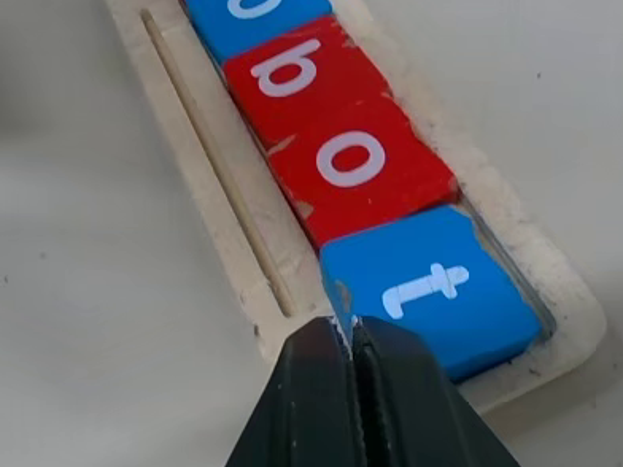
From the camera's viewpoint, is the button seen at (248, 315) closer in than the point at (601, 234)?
I don't see any button in this image.

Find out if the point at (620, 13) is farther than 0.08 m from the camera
yep

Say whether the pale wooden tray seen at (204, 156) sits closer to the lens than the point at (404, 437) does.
nope

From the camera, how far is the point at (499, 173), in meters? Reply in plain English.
Somewhere near 0.140 m.

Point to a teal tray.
This photo doesn't show any teal tray.

